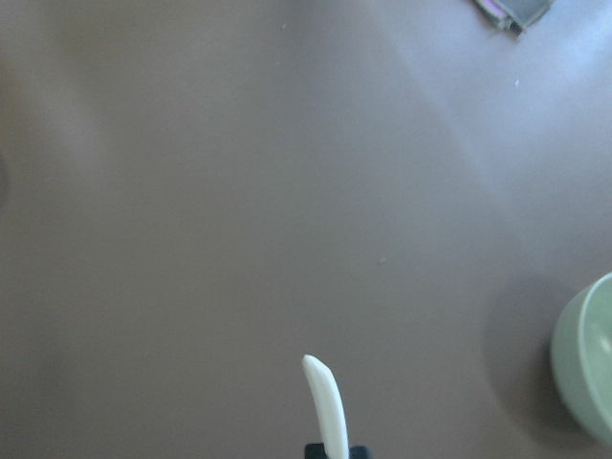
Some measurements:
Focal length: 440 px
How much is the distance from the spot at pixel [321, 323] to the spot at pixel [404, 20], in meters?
0.352 meters
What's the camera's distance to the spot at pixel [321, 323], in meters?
0.327 meters
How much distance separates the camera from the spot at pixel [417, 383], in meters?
0.333 meters
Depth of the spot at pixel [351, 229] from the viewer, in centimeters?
36.5 centimeters
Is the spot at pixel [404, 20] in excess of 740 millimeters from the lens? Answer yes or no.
no
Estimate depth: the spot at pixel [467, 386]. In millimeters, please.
345 millimeters
